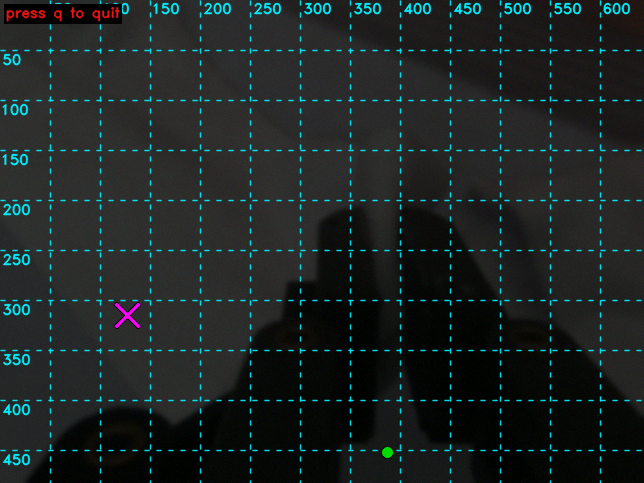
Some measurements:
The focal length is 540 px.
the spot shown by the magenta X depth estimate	14.1 cm
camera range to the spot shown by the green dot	13.3 cm
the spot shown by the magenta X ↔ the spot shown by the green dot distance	7.4 cm
